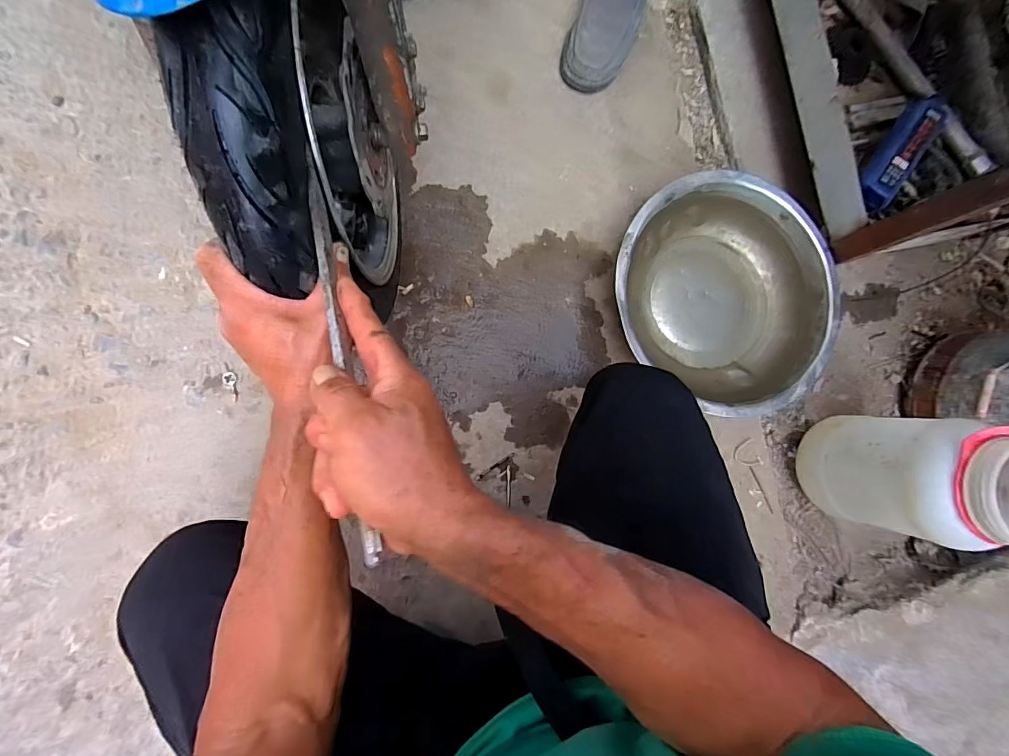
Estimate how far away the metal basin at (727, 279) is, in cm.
72.1
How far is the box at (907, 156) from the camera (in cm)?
69.1
